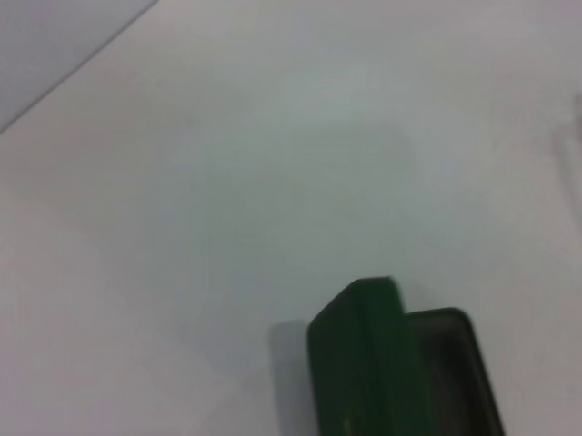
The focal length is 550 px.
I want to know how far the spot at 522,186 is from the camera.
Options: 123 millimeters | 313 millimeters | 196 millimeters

313 millimeters

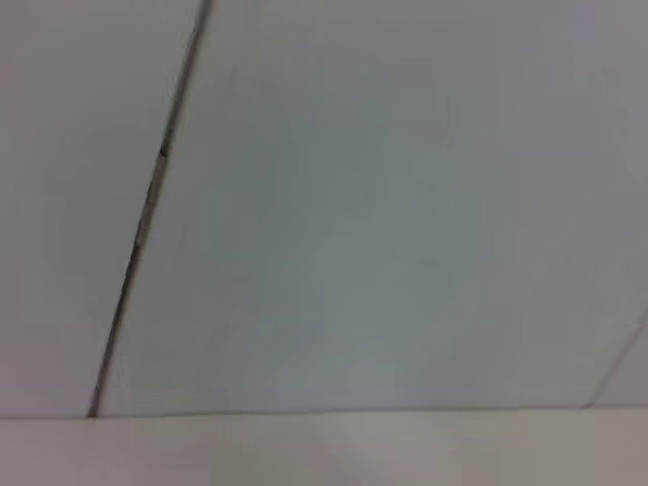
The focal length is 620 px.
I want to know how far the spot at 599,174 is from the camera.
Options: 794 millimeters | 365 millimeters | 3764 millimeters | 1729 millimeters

365 millimeters

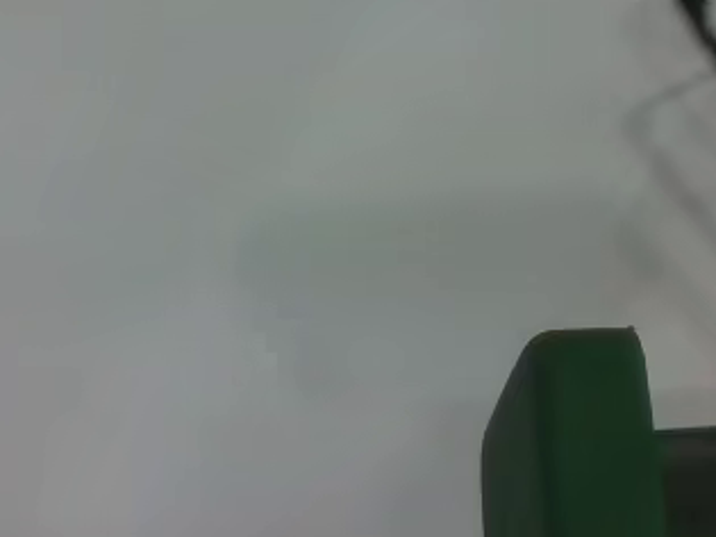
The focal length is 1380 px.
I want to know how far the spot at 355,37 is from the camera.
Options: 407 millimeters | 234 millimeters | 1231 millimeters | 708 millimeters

407 millimeters

